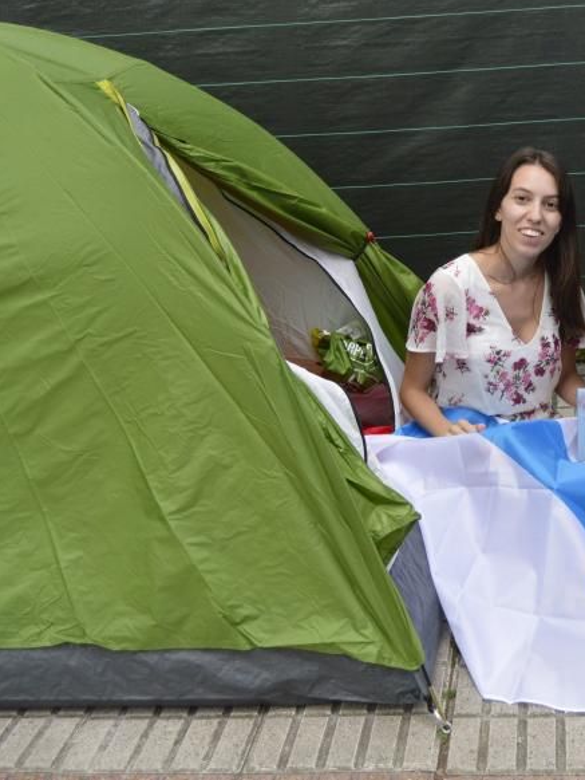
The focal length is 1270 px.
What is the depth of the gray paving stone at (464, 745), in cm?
265.0
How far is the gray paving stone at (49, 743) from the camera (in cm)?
274.0
